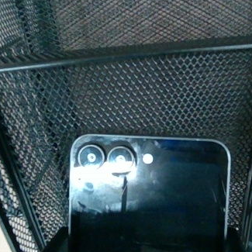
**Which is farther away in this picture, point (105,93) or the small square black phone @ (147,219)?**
In this photo, of point (105,93) and the small square black phone @ (147,219), the more distant one is point (105,93).

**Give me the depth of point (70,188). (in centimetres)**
Point (70,188) is at a depth of 14.5 centimetres.

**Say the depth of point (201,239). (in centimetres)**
In camera coordinates, point (201,239) has a depth of 13.7 centimetres.

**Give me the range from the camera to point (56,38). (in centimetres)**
From the lens, point (56,38) is about 26.3 centimetres away.

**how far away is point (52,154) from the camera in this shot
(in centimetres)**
Along the camera's viewing axis, point (52,154) is 22.2 centimetres out.

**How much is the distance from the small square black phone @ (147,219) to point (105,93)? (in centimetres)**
The small square black phone @ (147,219) and point (105,93) are 11.9 centimetres apart.

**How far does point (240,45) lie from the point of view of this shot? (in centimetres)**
In this image, the depth of point (240,45) is roughly 11.3 centimetres.

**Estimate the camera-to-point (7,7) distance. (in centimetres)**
Point (7,7) lies at roughly 18.4 centimetres from the camera.

